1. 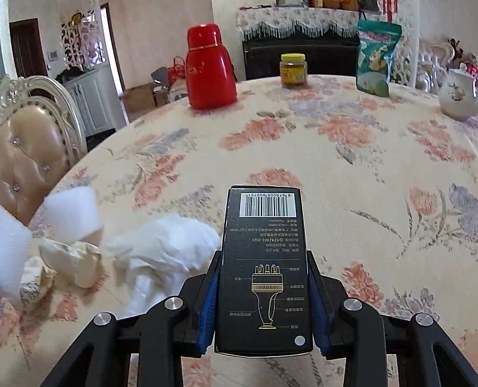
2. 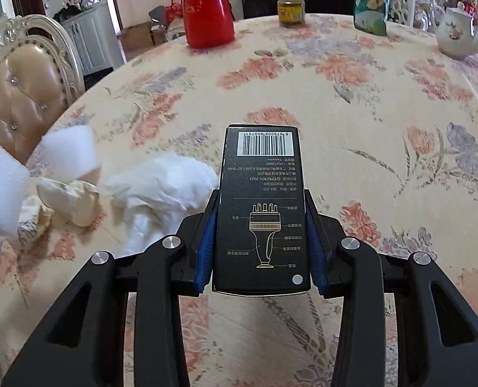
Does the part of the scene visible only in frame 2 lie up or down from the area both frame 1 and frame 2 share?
Down

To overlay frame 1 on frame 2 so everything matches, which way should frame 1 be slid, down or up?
Up

